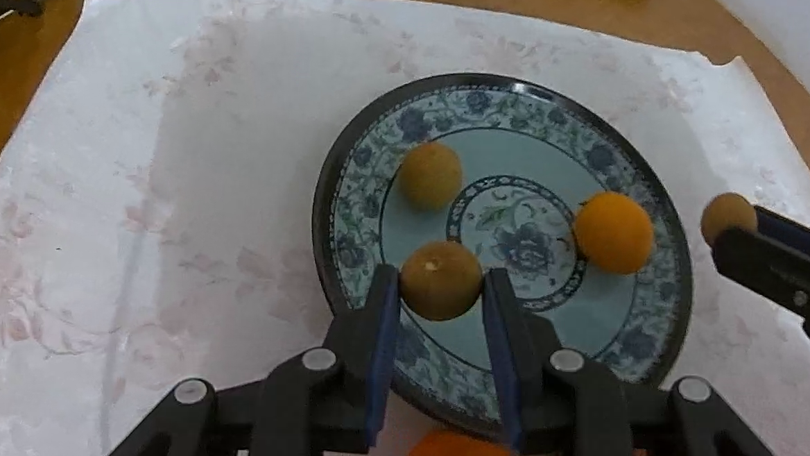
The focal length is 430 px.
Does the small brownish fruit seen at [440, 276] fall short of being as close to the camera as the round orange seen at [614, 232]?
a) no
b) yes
a
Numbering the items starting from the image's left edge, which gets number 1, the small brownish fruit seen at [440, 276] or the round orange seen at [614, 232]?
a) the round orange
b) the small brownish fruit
b
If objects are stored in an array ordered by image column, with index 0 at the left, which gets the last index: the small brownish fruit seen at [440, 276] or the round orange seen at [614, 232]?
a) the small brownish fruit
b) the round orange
b
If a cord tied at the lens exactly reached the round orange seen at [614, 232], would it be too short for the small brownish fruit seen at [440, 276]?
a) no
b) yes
a
